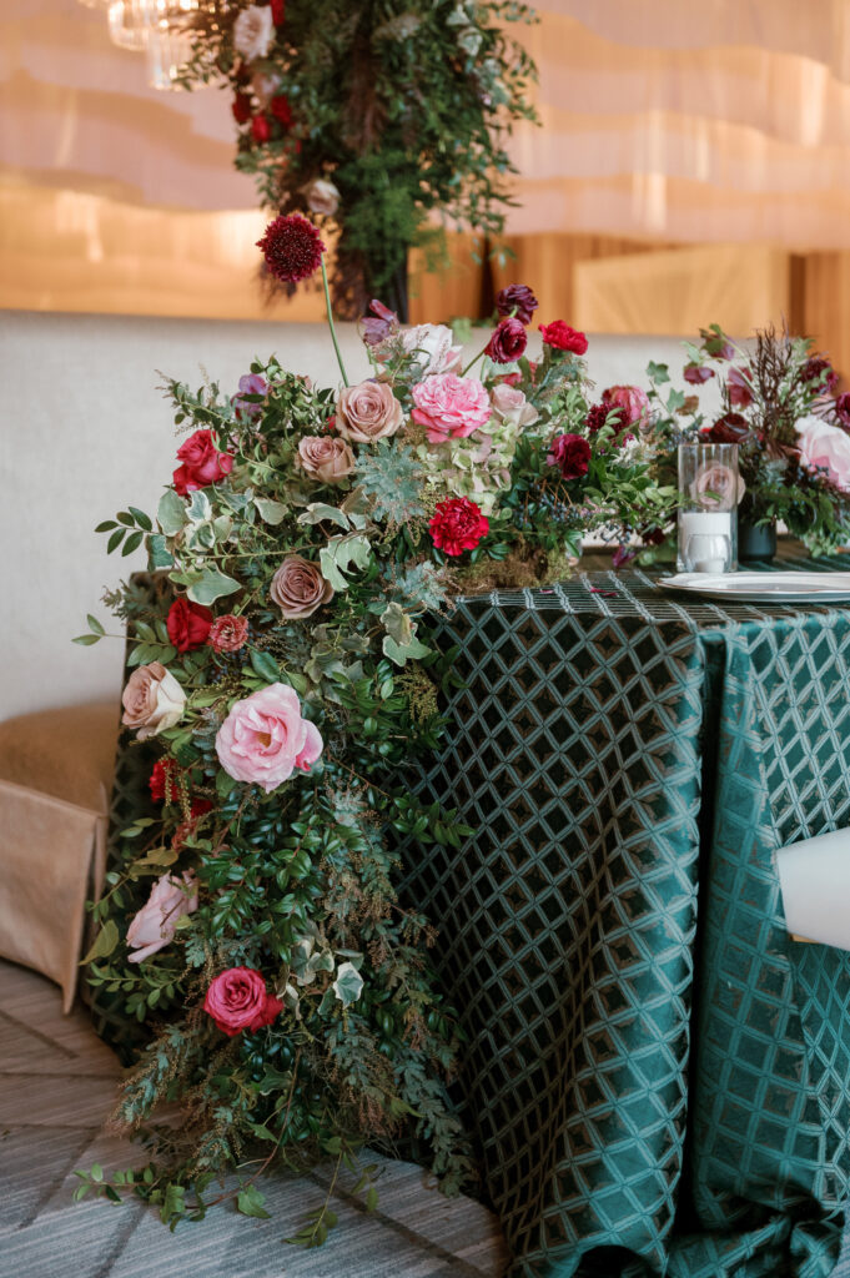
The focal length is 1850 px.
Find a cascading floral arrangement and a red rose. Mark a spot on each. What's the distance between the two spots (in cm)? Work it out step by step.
Cascading floral arrangement: at (323, 729), depth ≈ 224.3 cm
Red rose: at (241, 1001), depth ≈ 216.7 cm
Difference in the image plane ≈ 32.9 cm
Depth difference = 224.3 - 216.7 = 7.6 cm
Total distance = √(difference in the image plane² + depth difference²) = √(32.9² + 7.6²) = 33.8 cm
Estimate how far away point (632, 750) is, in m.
2.02
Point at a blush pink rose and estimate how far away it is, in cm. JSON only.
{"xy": [267, 738], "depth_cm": 214.0}
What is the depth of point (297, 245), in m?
2.22
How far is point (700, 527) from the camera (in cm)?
249.6
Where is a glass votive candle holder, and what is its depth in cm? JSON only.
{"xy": [707, 508], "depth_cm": 249.8}
